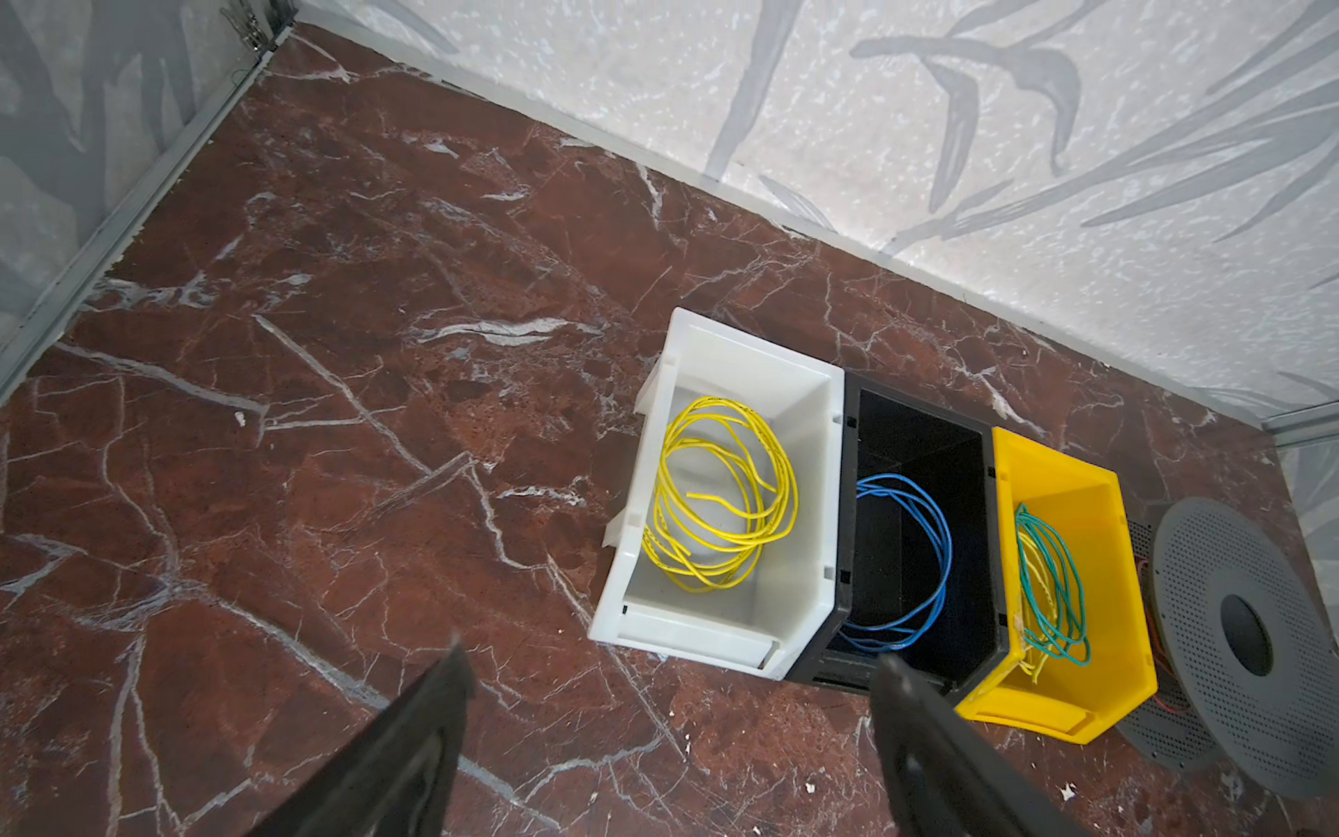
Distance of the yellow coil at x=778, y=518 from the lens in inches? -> 11.4 inches
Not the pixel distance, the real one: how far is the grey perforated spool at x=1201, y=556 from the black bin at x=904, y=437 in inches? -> 10.5 inches
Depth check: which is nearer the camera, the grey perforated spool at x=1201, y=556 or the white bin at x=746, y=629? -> The white bin
